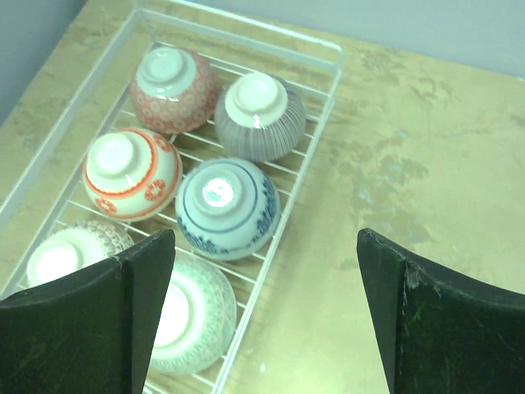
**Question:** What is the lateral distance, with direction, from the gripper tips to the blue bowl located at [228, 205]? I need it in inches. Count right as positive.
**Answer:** -1.4

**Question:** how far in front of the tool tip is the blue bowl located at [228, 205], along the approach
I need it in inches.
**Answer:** 4.3

